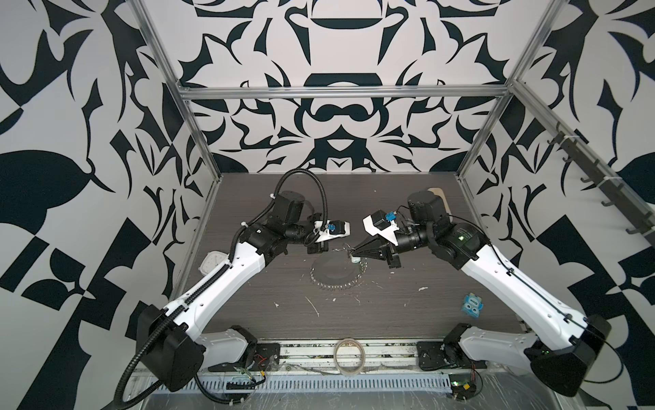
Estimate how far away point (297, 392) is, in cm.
70.1
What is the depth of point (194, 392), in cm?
70.7
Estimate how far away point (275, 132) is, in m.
1.101
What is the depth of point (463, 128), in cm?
109.2
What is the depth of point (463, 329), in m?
0.676
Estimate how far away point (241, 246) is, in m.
0.522
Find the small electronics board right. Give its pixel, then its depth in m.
(459, 383), 0.731 m
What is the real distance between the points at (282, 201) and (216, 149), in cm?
75.7
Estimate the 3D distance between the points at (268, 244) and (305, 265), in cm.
44.5
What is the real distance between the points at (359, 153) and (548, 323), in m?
0.901
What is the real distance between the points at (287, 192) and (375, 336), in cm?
53.8
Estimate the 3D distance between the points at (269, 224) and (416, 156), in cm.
86.3
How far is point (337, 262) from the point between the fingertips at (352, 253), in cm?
5.1
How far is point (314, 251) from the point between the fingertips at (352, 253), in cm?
9.9
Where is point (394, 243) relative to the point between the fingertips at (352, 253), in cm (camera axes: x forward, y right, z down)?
-5.4, 8.5, -3.1
